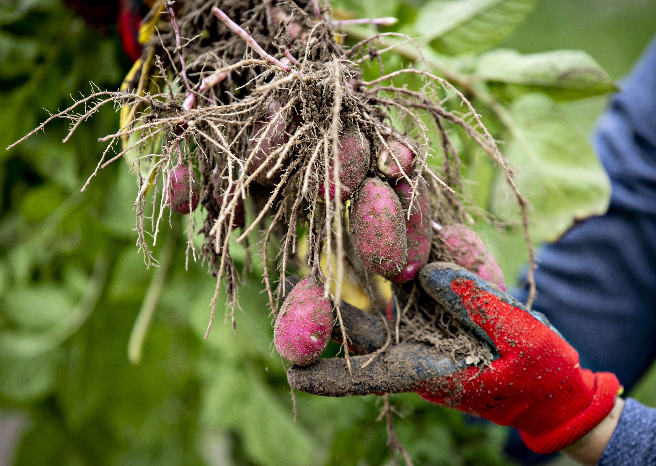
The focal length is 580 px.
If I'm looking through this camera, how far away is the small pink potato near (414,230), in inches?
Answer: Approximately 13.4 in
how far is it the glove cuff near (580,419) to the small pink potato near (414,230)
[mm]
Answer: Approximately 162 mm
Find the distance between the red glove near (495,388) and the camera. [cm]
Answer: Approximately 34.2 cm
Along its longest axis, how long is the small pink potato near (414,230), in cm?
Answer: Approximately 5.8 cm
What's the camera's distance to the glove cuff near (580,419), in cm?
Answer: Approximately 36.5 cm
